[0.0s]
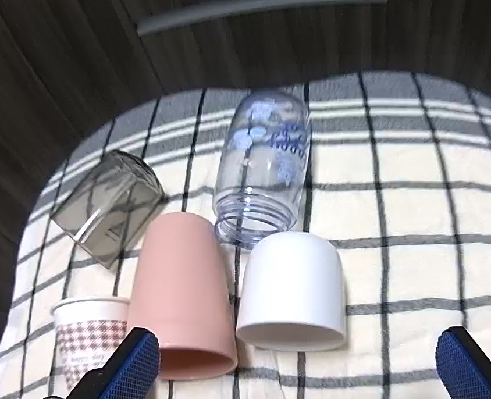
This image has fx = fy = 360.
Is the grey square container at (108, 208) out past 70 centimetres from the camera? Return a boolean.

false

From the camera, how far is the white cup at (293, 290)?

19.3 centimetres

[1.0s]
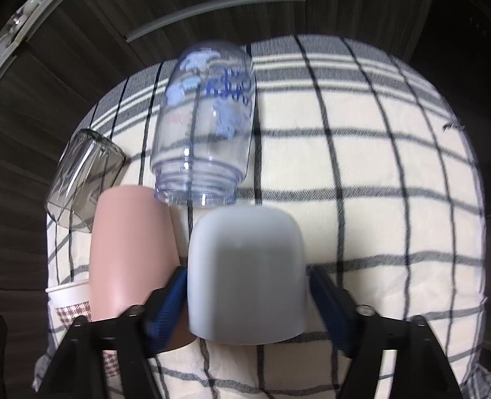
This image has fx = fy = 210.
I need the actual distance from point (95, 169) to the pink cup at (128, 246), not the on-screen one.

11.6 centimetres

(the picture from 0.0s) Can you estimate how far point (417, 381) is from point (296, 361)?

8.5 centimetres

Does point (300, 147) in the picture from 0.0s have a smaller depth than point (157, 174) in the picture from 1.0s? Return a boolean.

false

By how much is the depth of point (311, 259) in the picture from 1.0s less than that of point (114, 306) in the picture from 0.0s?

9.2 centimetres

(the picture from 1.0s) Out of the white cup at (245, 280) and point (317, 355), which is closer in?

the white cup at (245, 280)

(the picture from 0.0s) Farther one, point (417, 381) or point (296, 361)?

point (296, 361)

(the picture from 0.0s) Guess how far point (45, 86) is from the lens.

96.0 centimetres

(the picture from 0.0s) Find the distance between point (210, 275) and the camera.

23.0 centimetres

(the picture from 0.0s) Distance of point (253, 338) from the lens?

20.9 centimetres

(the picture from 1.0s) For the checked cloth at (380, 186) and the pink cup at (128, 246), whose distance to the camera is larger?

the checked cloth

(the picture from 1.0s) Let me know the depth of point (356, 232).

13.4 centimetres

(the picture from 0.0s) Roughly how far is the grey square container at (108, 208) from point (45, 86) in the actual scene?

91.6 centimetres

